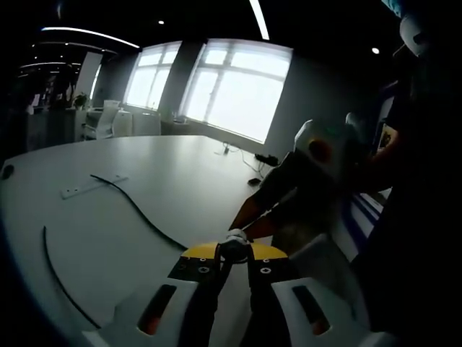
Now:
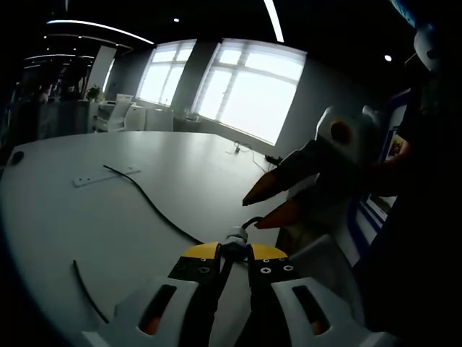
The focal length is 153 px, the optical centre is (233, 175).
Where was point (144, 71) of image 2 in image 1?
[130, 76]
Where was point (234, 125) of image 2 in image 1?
[223, 125]
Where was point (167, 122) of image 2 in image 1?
[155, 126]
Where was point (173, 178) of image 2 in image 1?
[161, 183]
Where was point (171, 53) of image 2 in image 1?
[157, 56]
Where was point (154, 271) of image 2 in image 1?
[146, 283]
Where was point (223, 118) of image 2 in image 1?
[210, 119]
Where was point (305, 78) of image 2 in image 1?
[292, 75]
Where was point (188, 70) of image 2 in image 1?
[174, 72]
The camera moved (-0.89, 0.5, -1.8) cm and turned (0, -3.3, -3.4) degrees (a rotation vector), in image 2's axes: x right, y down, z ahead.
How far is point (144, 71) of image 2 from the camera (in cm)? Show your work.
Match in image 1: (130, 76)
Lens distortion: too large to triangulate
Depth ≈ 325.7 cm
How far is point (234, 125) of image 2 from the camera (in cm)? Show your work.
Match in image 1: (223, 125)
Lens distortion: small
With the camera's turn undone = (223, 125) rotated by (0, 3.3, 3.4) degrees = (235, 125)
Disparity in x = 235 - 234 = 1 px, too small to triangulate
Depth ≈ 260.9 cm
